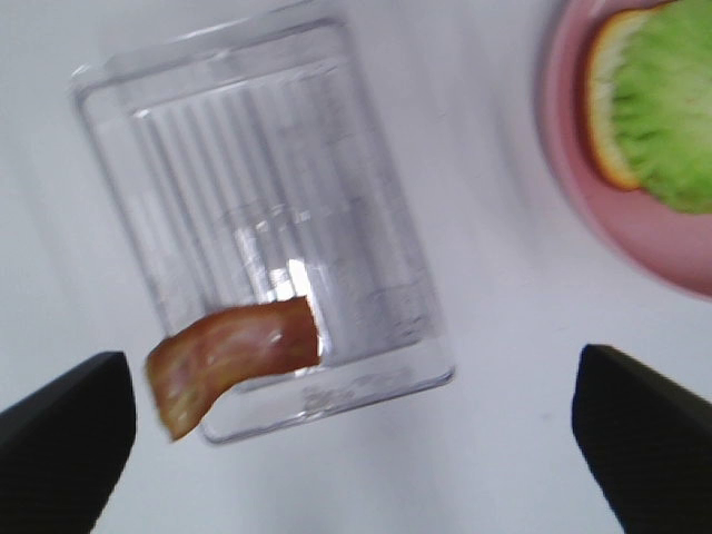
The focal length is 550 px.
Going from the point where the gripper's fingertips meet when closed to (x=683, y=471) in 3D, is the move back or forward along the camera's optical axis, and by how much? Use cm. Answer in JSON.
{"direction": "back", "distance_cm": 3.4}

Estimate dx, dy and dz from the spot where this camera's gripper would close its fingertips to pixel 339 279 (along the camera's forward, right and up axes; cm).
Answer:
(19.8, -0.8, 1.0)

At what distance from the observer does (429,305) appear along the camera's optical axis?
321 millimetres

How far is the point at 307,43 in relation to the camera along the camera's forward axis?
11.99 inches

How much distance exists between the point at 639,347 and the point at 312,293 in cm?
19.4

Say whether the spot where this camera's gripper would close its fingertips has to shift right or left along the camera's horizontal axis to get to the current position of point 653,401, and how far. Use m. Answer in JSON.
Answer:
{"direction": "right", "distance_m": 0.051}

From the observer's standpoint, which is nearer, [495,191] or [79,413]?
[79,413]

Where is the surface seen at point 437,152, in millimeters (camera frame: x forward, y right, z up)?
(313, 48, 51)

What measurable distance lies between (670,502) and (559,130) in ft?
0.790

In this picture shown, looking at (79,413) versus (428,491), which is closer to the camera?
(79,413)

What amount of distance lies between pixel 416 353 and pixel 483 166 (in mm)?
115

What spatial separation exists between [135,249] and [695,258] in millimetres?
316

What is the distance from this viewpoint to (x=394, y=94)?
309 millimetres

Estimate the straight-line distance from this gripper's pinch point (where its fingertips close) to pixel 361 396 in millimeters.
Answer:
213

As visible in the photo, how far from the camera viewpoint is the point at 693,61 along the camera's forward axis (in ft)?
0.926

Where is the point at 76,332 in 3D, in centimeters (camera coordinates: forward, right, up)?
(32.0, -16.0, -5.2)

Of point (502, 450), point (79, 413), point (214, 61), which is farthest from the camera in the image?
point (502, 450)

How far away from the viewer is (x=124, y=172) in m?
0.312

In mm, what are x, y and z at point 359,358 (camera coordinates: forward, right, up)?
(323, 4, -68)

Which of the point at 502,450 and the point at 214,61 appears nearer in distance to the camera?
the point at 214,61

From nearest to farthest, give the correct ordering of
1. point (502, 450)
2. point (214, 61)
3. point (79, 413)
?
point (79, 413), point (214, 61), point (502, 450)

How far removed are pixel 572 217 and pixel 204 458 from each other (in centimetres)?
25.8

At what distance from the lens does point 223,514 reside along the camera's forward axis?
332 millimetres

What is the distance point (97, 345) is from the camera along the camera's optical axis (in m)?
0.321

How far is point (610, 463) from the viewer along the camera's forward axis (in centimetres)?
10.8

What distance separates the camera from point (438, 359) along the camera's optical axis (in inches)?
12.74

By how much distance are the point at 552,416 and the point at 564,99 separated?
18.3cm
